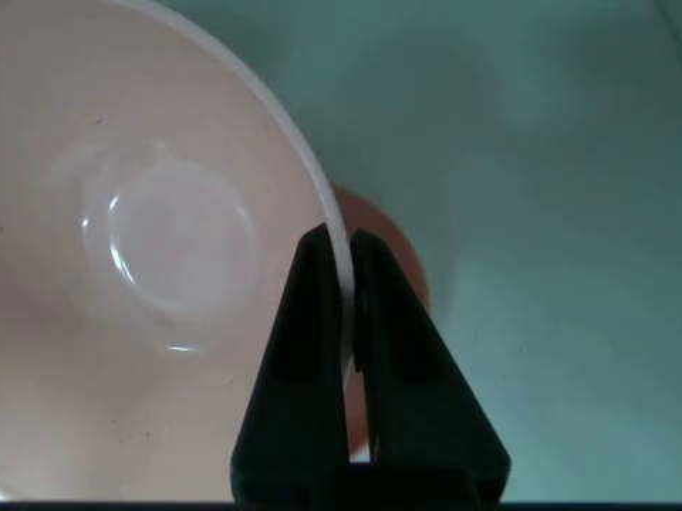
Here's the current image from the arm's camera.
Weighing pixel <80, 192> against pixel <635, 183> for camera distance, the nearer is pixel <80, 192>.
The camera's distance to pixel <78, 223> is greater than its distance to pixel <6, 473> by 26mm.
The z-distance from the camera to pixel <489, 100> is 245mm.
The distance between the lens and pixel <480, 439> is 70mm.
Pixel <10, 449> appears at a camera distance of 138mm.
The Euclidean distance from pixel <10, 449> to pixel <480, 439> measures 148mm.
